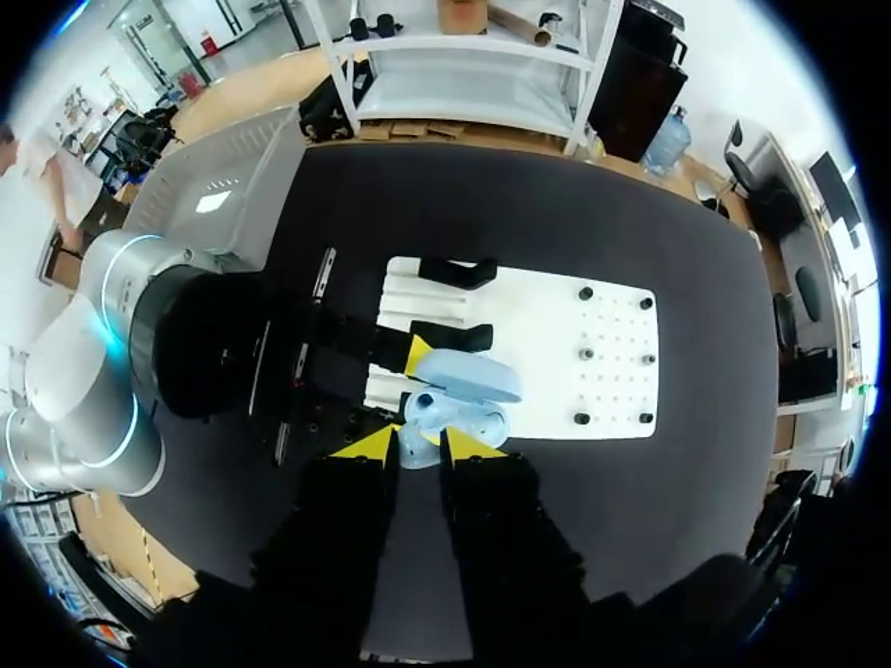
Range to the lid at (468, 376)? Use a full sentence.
The z-distance from the camera to the lid at (468, 376) is 120 millimeters.

